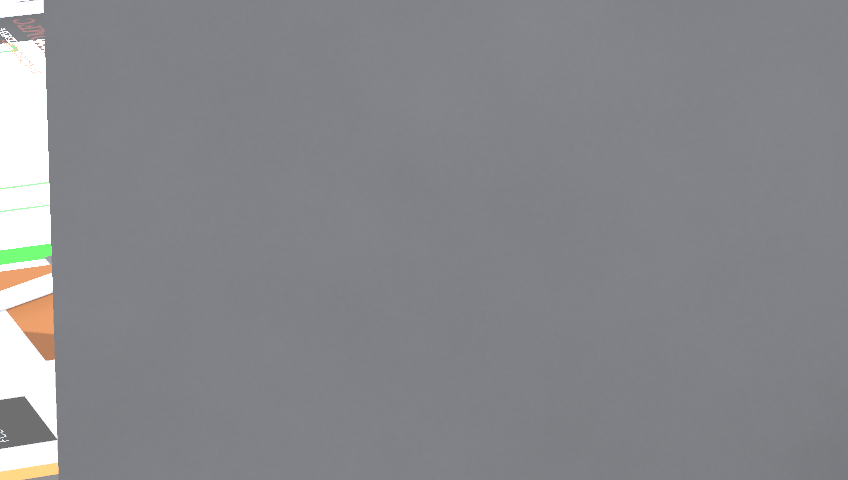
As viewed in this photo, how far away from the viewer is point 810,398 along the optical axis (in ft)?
2.049

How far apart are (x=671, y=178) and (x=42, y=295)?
545mm

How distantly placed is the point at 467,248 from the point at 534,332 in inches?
0.76

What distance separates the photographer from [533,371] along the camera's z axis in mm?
629

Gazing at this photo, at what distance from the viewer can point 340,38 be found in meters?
0.610

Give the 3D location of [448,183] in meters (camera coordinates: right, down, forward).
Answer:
(0.004, -0.010, 0.618)

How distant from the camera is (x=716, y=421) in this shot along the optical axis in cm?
62.8

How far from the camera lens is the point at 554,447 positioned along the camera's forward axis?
0.633 metres

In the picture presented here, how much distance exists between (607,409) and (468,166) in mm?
51

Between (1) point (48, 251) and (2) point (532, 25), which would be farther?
(1) point (48, 251)

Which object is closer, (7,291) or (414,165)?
(414,165)

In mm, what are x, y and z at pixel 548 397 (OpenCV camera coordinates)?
(22, 28, 630)

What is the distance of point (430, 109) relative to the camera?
0.613 meters

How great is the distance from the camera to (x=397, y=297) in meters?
0.626

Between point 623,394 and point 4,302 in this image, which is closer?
point 623,394

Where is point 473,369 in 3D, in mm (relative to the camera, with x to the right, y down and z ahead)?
(9, 23, 630)

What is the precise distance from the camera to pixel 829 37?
1.971ft

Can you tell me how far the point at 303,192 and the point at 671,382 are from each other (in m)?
0.073

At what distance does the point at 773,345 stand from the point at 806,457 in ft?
0.072

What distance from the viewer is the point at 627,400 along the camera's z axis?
62.9 centimetres

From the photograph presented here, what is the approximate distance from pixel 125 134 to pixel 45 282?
51.6 cm
